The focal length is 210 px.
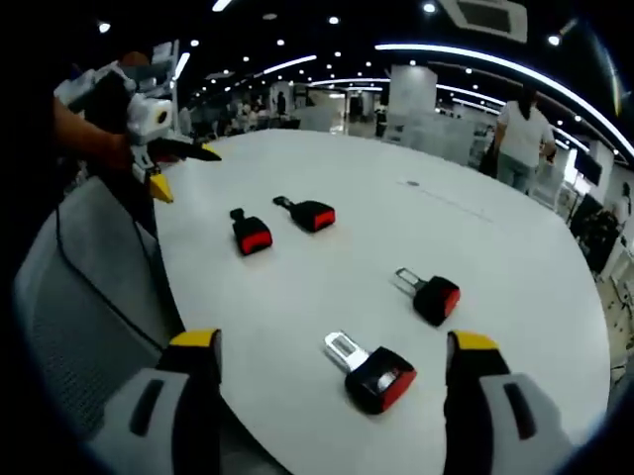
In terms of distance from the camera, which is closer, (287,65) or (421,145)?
(421,145)

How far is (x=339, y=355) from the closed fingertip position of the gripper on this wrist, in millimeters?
68

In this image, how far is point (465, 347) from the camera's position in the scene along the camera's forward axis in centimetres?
7.6

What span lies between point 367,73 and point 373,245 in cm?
652.9

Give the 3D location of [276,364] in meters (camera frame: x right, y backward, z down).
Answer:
(-0.044, -0.169, 0.116)

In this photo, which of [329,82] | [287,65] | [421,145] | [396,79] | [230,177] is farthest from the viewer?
[329,82]

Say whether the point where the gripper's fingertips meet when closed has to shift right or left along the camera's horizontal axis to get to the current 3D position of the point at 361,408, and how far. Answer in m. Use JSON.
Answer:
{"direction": "right", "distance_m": 0.028}

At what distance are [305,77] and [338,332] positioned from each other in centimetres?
690.1

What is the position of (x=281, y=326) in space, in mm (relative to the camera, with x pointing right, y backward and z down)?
(-45, -206, 89)

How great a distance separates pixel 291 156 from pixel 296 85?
5773mm

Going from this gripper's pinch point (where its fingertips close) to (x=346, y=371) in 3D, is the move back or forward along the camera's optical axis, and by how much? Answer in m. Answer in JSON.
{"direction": "forward", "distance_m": 0.040}

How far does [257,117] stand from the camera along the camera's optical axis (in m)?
4.699

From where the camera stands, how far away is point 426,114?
3.434ft

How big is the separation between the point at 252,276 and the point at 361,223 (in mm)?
214

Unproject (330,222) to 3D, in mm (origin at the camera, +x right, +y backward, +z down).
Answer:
(11, -349, -33)

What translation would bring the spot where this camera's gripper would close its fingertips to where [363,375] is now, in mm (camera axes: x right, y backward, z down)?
(27, -13, 44)

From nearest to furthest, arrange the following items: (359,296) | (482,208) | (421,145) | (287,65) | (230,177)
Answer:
(359,296), (482,208), (230,177), (421,145), (287,65)

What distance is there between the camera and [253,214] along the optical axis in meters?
0.396

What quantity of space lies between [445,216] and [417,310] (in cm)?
30.1

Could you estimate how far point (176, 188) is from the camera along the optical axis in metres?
0.550

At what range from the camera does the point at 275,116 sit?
481.1 centimetres

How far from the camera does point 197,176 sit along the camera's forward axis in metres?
0.636

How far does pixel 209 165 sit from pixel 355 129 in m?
5.418

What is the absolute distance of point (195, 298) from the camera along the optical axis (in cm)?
22.5

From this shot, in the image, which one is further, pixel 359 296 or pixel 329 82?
pixel 329 82

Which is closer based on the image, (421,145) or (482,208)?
(482,208)

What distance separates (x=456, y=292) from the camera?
0.199m
